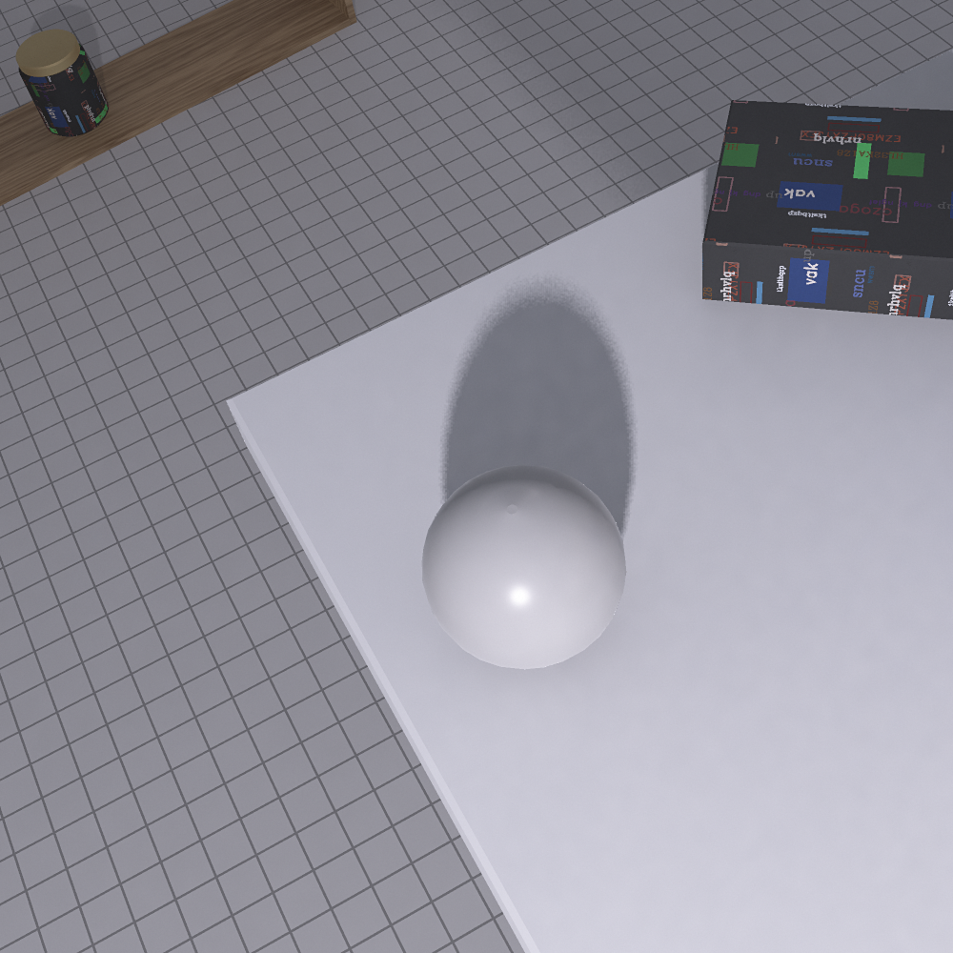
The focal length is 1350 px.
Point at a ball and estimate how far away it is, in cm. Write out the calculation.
Location: (523, 566)
Endpoints: (524, 464), (524, 668)
Size in the image = 668 - 464 = 204 px
True size ≈ 5.5 cm
Distance = focal length * true size / size in the image = 1350 * 5.5 / 204 = 36.4 cm
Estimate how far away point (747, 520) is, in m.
0.409
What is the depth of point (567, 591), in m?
0.351
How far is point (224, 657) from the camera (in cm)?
129.9
